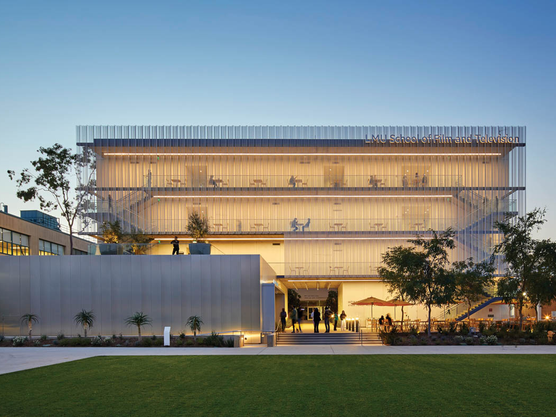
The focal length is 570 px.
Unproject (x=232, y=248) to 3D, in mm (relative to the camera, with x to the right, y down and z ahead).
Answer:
(-3978, 3475, 49625)

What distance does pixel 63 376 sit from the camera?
56.2 ft

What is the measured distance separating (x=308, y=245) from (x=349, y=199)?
5.18 m

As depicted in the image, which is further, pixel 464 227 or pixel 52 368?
pixel 464 227

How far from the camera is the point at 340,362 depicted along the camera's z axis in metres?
20.6

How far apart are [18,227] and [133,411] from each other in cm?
4257

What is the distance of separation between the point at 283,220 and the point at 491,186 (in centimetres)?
1761

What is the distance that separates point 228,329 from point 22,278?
1188cm

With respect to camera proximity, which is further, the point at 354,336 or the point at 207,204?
the point at 207,204

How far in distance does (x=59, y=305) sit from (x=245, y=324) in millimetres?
10444

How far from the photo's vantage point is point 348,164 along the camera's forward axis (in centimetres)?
4778

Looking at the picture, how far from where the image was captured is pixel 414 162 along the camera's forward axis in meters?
47.2

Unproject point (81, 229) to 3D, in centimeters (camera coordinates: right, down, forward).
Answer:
(-1605, 171, 4729)

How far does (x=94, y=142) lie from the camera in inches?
1866

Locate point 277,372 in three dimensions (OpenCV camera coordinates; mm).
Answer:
(-9, 5160, 17838)

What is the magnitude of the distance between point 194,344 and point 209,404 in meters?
17.0

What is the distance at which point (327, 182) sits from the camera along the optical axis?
156 feet

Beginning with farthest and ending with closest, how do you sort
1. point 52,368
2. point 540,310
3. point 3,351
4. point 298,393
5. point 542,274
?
1. point 540,310
2. point 542,274
3. point 3,351
4. point 52,368
5. point 298,393

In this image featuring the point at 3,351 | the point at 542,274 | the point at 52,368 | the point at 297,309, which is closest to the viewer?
the point at 52,368

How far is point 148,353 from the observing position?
2472 cm

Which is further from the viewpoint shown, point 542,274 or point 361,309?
point 361,309

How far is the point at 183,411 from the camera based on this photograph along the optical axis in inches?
452

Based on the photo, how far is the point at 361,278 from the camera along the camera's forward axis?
45580 mm
